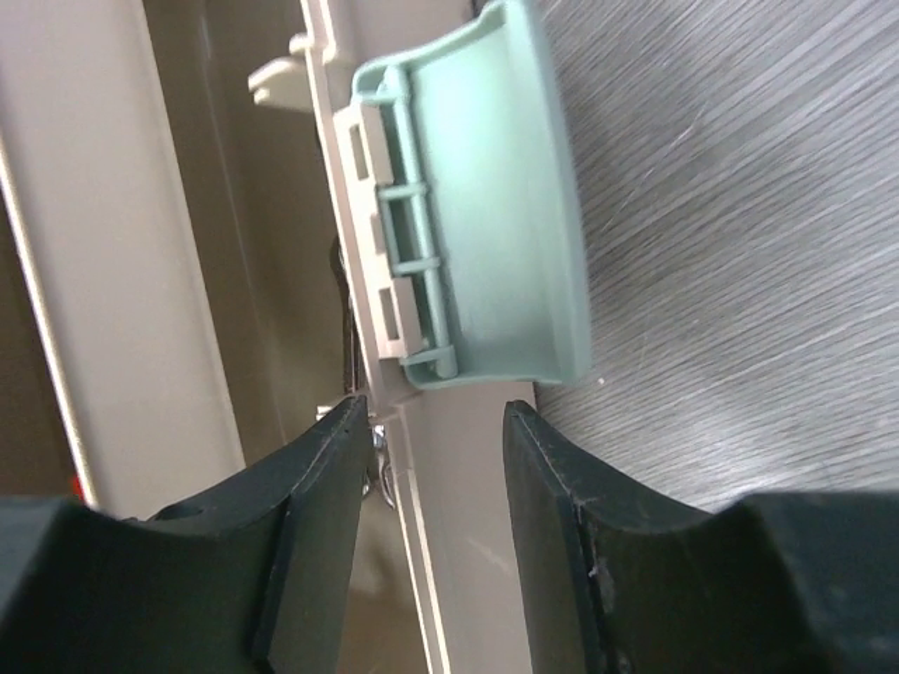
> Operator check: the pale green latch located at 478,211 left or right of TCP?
Compared with the jaws, the pale green latch located at 478,211 is off to the right.
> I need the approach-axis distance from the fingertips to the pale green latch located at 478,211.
The forward offset of the pale green latch located at 478,211 from the gripper's fingertips along the gripper's axis is 0.038 meters.
